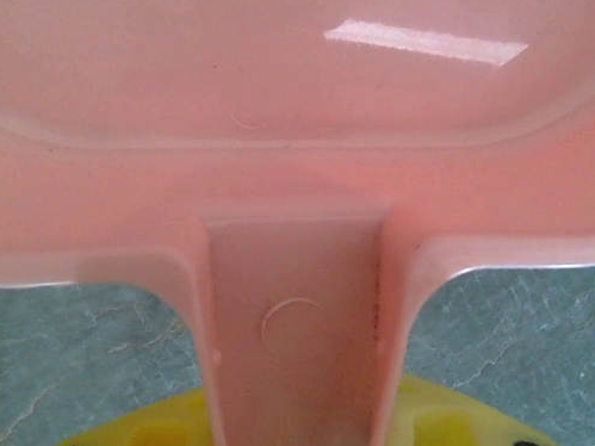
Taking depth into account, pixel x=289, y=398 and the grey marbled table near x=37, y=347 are 30 cm apart.
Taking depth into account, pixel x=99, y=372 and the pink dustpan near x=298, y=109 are 30 cm apart.
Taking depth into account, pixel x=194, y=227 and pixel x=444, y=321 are 37 cm apart.
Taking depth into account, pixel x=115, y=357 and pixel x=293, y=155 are 29 cm apart.
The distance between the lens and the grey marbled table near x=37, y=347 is 31 cm.
